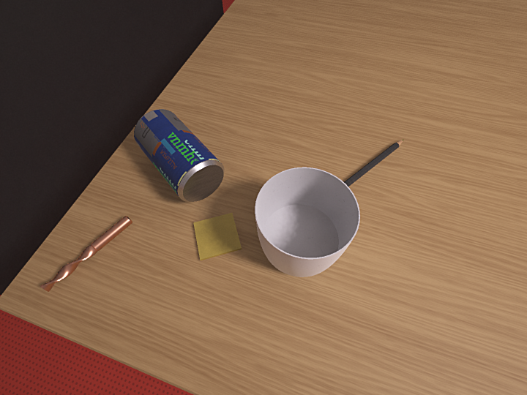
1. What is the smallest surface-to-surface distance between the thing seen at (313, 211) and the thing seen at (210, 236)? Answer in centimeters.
2.4
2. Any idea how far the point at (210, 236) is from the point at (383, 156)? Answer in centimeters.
26.0
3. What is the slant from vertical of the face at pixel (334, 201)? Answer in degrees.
3
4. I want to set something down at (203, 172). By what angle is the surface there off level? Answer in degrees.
90
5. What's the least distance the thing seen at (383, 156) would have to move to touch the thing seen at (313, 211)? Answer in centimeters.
3.0
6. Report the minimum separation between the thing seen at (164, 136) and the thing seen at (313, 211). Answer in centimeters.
7.1
